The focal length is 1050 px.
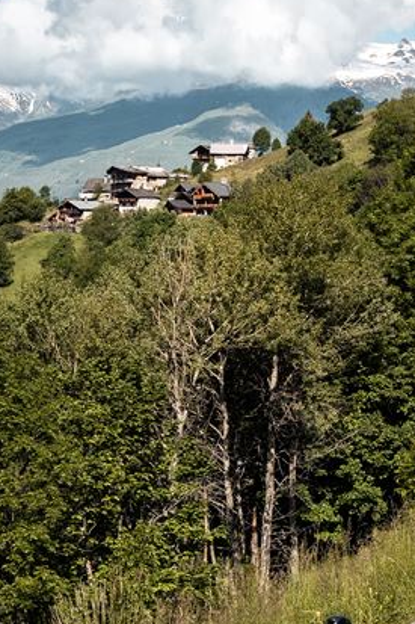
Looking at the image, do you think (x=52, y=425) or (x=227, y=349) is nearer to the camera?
(x=52, y=425)

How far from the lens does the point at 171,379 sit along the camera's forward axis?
3643 cm

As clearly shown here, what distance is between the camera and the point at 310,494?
43.1 metres

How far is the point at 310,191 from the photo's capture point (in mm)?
44980

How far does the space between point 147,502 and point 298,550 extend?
10875 mm

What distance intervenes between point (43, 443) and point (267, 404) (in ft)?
40.5

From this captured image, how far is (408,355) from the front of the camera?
39.5 m

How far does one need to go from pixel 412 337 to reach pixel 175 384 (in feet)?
31.1

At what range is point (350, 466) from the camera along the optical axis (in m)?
39.8

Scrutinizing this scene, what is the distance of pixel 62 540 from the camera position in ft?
99.5

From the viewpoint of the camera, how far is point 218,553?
1682 inches

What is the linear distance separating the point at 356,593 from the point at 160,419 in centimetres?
2437

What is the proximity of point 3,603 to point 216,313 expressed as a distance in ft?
45.3

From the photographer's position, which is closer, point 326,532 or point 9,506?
point 9,506

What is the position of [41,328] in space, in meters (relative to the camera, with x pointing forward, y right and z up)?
(40.96, -6.53, -0.67)

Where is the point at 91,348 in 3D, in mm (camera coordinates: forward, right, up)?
(37187, -4148, -1312)

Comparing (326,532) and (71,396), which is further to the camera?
(326,532)

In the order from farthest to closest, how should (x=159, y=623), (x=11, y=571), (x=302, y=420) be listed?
(x=302, y=420)
(x=11, y=571)
(x=159, y=623)

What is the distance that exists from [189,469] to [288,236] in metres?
14.3

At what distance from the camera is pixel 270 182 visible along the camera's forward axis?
46737mm

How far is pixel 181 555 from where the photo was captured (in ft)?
88.1

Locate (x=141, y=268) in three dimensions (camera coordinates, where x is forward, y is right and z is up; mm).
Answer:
(39037, -2477, 1598)

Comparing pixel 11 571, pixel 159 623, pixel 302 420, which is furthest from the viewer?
pixel 302 420
